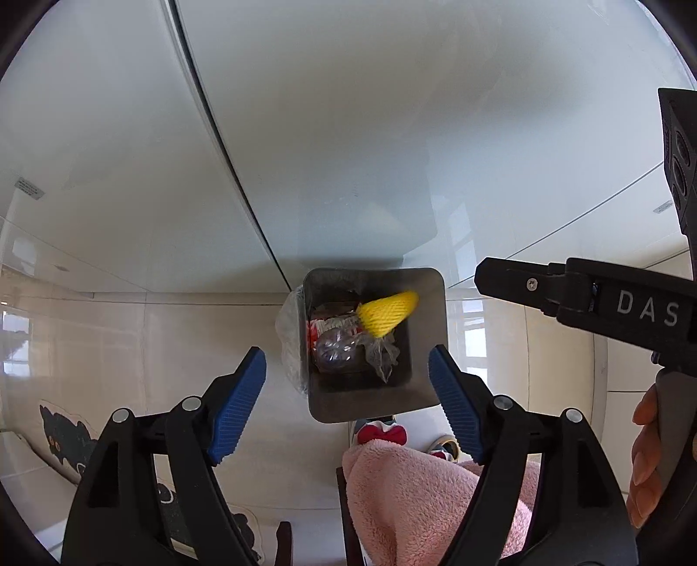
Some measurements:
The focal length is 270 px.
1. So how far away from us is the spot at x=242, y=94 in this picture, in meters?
0.103 meters.
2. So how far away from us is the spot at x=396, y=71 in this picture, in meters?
0.095 meters.
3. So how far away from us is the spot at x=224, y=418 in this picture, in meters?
0.070 meters.
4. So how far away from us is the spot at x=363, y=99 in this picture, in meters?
0.115 meters.
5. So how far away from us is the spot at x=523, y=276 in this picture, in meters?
0.094 meters.
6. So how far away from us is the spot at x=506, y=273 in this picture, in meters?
0.103 meters.
